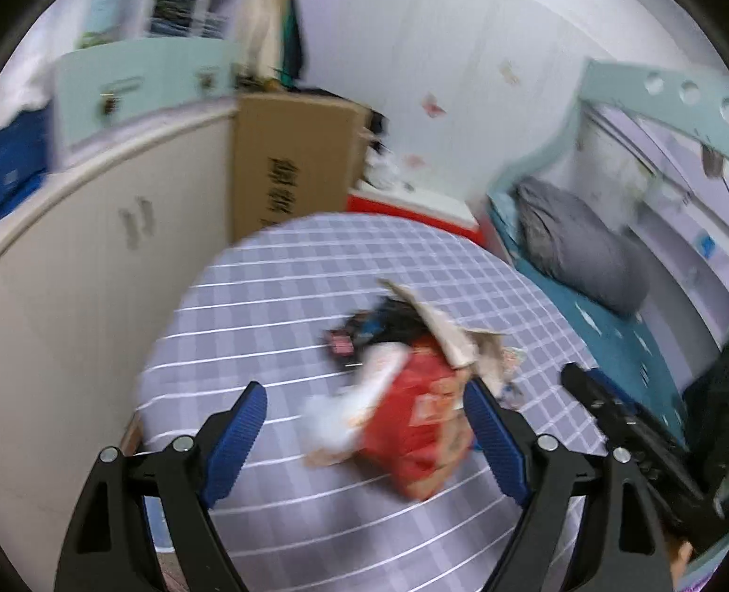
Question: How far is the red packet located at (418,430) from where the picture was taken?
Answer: 16.5 centimeters

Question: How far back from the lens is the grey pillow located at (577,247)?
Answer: 102.8 centimeters

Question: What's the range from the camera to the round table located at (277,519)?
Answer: 14.7 centimeters

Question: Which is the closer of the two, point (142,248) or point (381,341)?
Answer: point (381,341)

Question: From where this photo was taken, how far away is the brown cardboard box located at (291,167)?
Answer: 93.0 centimeters

